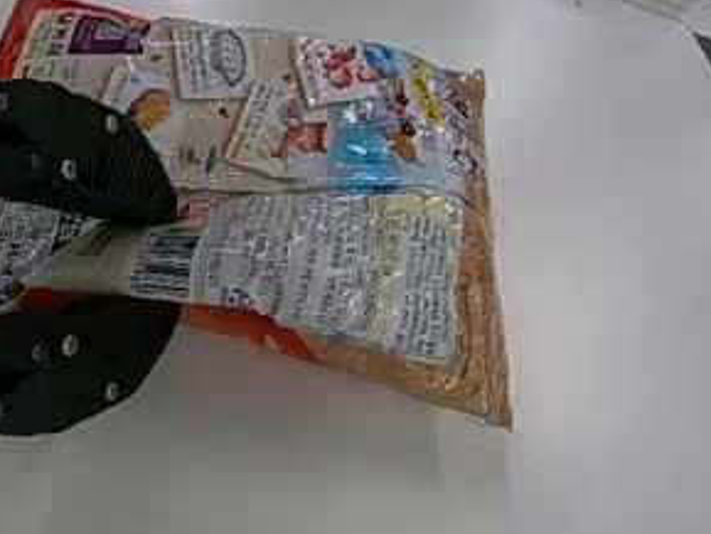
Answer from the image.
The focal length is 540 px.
**I want to know how far point x=542, y=239 is from the camera.**
29.7 cm.

**Measure point x=569, y=279 to point x=591, y=195, straight line.**
7.8 cm.

**I wonder if point x=569, y=279 is further away from the camera than point x=365, y=525. True or false?**
True.

**From the camera's point of view, is point x=559, y=436 or point x=702, y=102 farther away?**
Point x=702, y=102.

**From where this photo was taken, how far away is point x=591, y=195?**
33.4 cm.

**how far apart point x=559, y=436 and point x=325, y=404**
10.3 cm.

**What distance is point x=325, y=404 from the camera at?**
20.7 cm.

**Distance from point x=365, y=525 to point x=702, y=102?**
46.4 cm.

